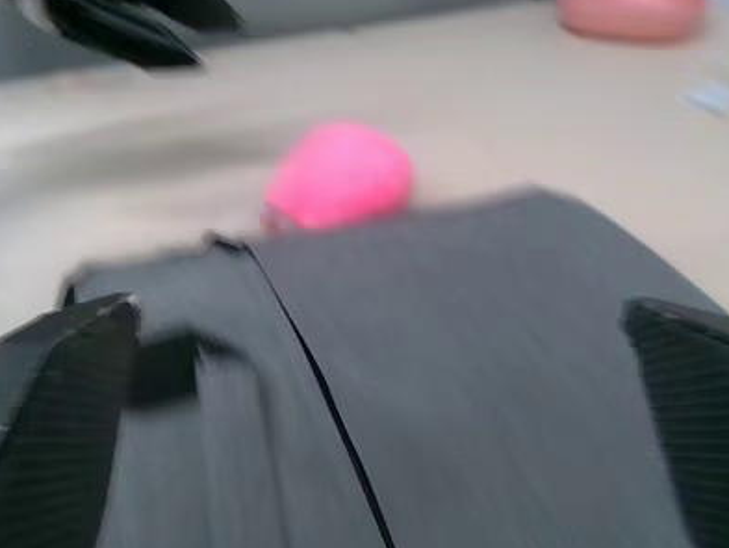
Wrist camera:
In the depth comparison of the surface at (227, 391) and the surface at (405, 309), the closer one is the surface at (227, 391).
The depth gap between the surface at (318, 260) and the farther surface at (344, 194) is 60 millimeters.
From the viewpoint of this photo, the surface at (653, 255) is 374 millimeters away.
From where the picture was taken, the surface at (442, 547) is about 229 millimeters away.
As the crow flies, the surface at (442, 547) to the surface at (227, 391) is 100 millimeters.
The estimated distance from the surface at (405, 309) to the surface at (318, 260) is 56 millimeters.
